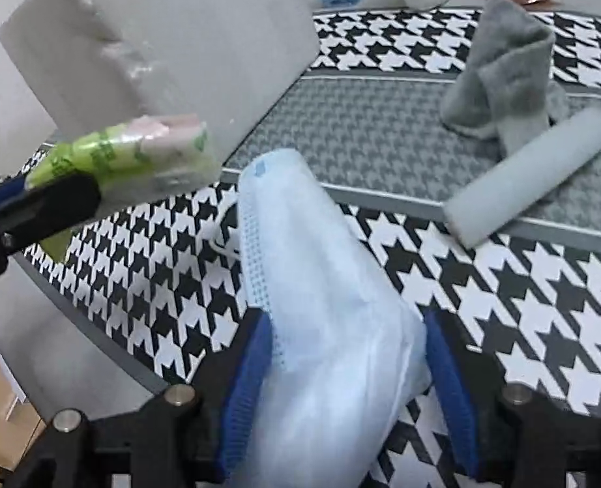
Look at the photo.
[request] What's farther from the viewpoint: pixel [569, 399] or pixel [570, 202]?
(A) pixel [570, 202]
(B) pixel [569, 399]
[reply] A
[request] Distance of pixel [477, 133] from the lens?
(A) 192 mm
(B) 111 mm
[reply] A
[request] Is pixel [328, 320] or pixel [383, 149] the nearer one?
(A) pixel [383, 149]
(B) pixel [328, 320]
[reply] B
[request] how about pixel [55, 350], is it farther than 500 mm from the camera
(A) No
(B) Yes
[reply] A
